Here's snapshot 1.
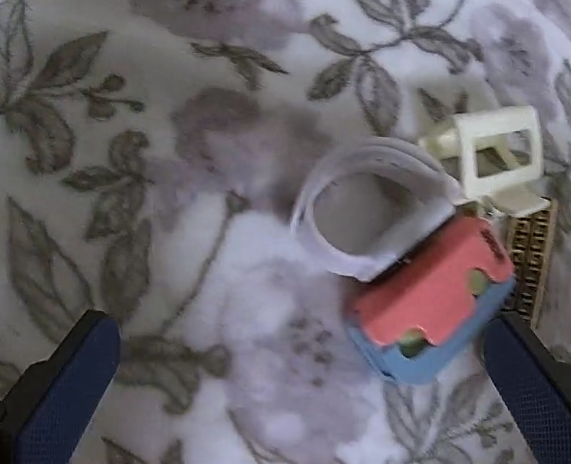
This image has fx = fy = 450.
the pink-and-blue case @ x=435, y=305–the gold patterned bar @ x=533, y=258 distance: 6 centimetres
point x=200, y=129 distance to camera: 16 centimetres
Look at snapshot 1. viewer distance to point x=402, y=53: 19 centimetres
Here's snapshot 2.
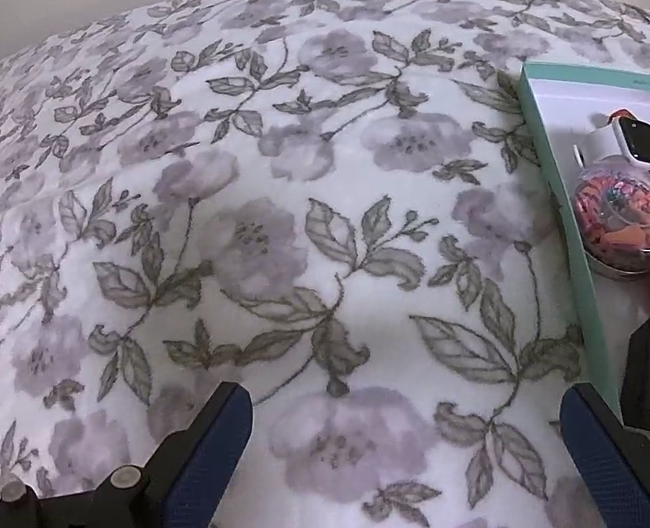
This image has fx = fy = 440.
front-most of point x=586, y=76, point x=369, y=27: Point x=586, y=76
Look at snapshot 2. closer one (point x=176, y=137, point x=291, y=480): Point x=291, y=480
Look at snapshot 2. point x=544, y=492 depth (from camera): 17 centimetres
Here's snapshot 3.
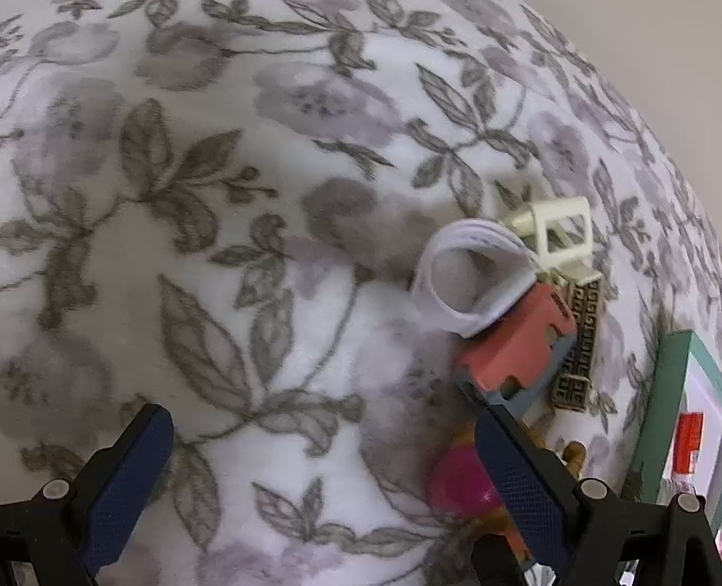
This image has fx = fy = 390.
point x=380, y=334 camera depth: 17 centimetres
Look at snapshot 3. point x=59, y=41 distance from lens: 14 centimetres
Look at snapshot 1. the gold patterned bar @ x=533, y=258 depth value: 17 centimetres
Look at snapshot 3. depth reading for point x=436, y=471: 14 centimetres
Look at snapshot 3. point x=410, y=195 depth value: 19 centimetres
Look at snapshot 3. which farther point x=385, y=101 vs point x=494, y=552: Point x=385, y=101
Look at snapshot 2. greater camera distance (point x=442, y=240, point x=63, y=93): Point x=63, y=93
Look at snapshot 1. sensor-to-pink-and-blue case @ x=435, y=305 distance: 15 centimetres
